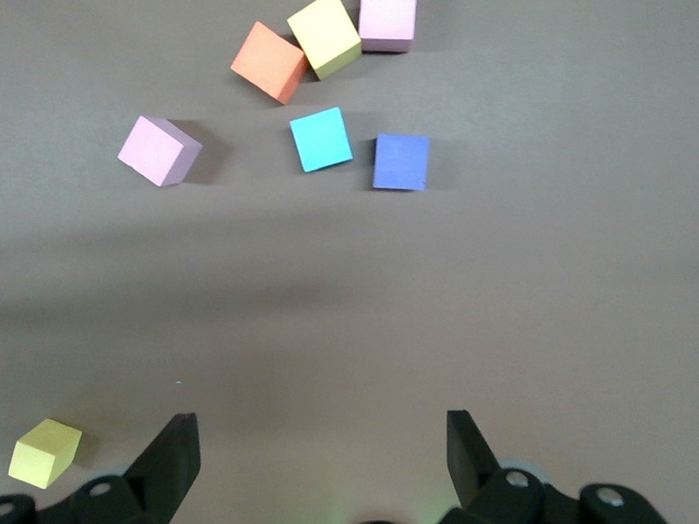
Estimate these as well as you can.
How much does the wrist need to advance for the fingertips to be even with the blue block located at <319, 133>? 34.5 cm or so.
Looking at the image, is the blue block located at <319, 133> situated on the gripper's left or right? Looks like left.
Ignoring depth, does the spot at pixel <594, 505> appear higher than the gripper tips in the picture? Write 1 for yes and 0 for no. 0.
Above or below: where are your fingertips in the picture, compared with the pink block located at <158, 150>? The fingertips appear below the pink block located at <158, 150> in the picture.
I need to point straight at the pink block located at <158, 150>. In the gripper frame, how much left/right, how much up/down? Aligning the claw with the pink block located at <158, 150> in the gripper frame takes 21.3 cm to the left and 15.4 cm up.
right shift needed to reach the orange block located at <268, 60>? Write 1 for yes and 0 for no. 0
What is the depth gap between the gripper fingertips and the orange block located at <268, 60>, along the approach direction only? Approximately 33.8 cm.
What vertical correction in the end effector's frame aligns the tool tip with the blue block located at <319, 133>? The TCP, moving up or down in the gripper's own frame to center on the blue block located at <319, 133>, needs to go 17.1 cm up.
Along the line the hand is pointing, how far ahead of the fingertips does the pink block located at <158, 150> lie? 35.3 cm more.
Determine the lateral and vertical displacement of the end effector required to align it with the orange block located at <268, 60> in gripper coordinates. It's 8.0 cm to the left and 25.0 cm up in the gripper's frame.
